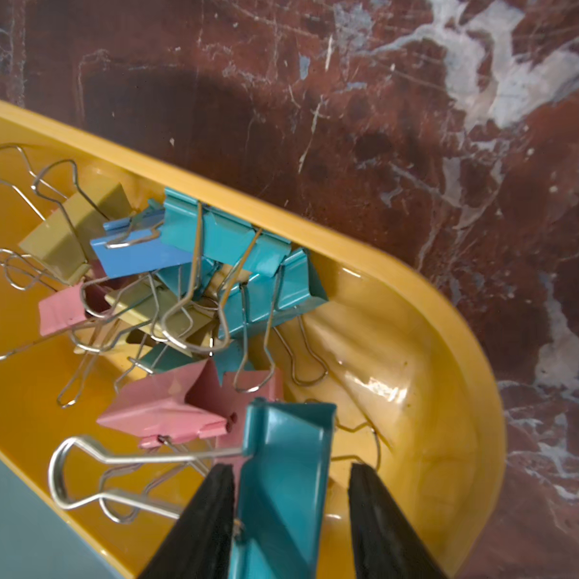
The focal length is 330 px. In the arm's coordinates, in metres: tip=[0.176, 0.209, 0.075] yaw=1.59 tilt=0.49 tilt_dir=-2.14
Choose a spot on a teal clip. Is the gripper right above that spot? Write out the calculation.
Teal clip: pixel (286, 501)
Where the gripper would land: (290, 477)
Gap right in the picture ≈ 0.004 m
Gap up in the picture ≈ 0.002 m
Picture right, in the arm's axes = (cos(yaw), sin(yaw)) = (cos(1.59), sin(1.59)) = (-0.019, 1.000)
Picture up, in the arm's axes = (-sin(yaw), cos(yaw)) = (-1.000, -0.019)
Move = gap right × picture right + gap up × picture up = 0.004 × (-0.019, 1.000) + 0.002 × (-1.000, -0.019) = (-0.002, 0.004) m
Goal = tip + move = (0.176, 0.209) + (-0.002, 0.004) = (0.174, 0.213) m
Distance to move = √((-0.002)² + 0.004²) = 0.004 m
Lined up (within 0.02 m)? 0.004 < 0.02, so yes
